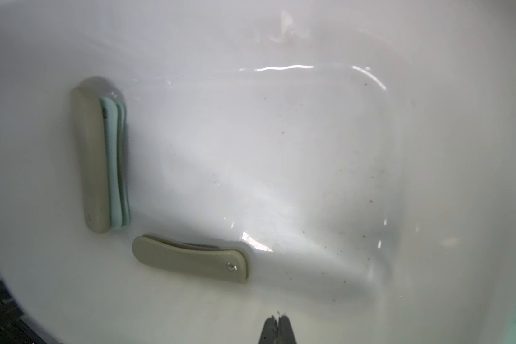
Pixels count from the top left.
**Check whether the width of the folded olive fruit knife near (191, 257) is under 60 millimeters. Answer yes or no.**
yes

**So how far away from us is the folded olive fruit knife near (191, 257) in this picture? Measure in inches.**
about 6.0 inches

